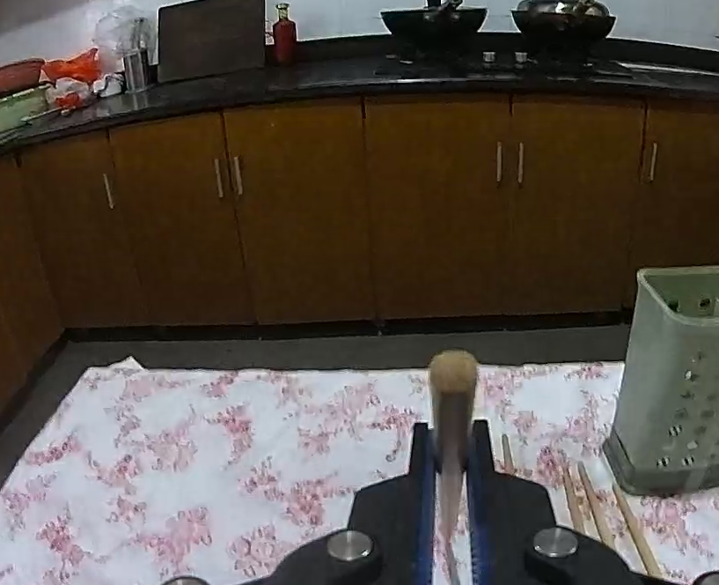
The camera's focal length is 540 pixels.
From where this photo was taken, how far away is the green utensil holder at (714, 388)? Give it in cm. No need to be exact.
26
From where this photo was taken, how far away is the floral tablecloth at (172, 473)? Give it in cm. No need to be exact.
38
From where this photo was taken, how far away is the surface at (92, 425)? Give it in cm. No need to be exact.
43
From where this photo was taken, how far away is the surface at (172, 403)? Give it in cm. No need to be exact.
45
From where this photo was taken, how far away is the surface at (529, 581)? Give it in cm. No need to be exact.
7
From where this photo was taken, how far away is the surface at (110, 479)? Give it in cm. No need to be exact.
37
